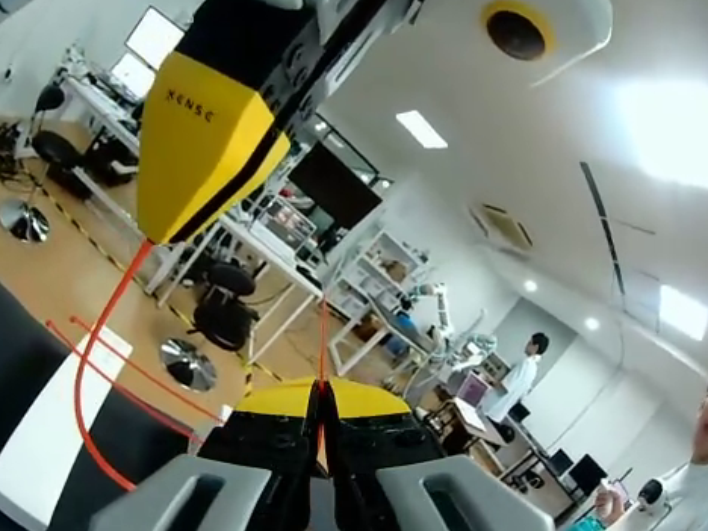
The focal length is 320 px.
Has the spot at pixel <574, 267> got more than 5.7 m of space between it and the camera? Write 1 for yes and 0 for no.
0

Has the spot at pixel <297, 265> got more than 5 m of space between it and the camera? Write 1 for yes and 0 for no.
0

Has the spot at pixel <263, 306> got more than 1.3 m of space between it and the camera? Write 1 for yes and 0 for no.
1

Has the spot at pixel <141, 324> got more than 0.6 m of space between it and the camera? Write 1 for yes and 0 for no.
1

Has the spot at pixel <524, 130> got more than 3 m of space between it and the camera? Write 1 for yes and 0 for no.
0

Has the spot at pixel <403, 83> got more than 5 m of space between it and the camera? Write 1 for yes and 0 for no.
0

